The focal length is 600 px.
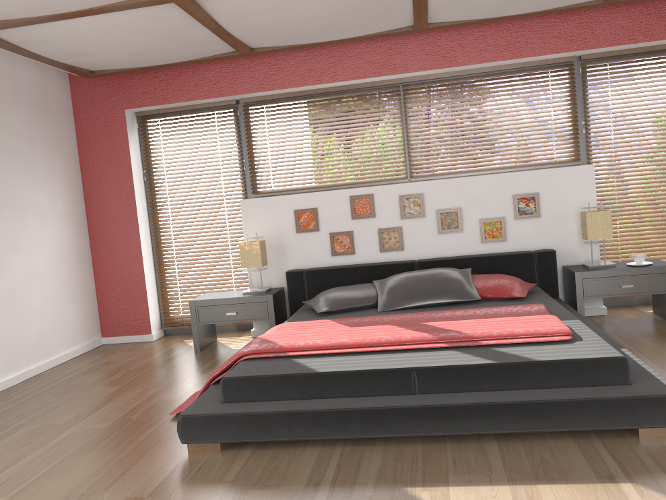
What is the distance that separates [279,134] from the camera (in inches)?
209

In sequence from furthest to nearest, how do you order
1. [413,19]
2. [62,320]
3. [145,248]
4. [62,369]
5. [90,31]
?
[145,248]
[62,320]
[62,369]
[413,19]
[90,31]

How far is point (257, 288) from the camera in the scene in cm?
505

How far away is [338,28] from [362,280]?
1.93m

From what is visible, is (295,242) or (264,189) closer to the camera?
(295,242)

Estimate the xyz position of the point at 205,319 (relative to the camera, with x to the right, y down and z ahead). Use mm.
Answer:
(-1026, 562, 4821)

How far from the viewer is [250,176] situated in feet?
17.8

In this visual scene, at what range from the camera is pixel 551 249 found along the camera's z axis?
4.65 meters

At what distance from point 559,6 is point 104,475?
4236 millimetres

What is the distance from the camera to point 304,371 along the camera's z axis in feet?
9.28

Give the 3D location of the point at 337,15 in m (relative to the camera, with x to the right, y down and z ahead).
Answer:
(0.03, -1.55, 3.96)

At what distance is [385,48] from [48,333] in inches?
141

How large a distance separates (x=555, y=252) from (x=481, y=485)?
280 cm

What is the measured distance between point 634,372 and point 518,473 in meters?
0.86

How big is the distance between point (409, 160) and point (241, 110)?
1.58 m

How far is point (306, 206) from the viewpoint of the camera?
5.06 m

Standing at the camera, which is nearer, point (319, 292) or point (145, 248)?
point (319, 292)

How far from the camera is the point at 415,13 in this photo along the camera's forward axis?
4.21 m

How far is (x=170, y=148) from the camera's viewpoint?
219 inches

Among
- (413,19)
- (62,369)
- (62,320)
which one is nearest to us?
(413,19)

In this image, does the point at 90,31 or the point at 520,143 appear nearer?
the point at 90,31

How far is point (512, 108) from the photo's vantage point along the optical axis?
499cm

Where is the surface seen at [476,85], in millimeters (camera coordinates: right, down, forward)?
(1208, -1381, 5023)
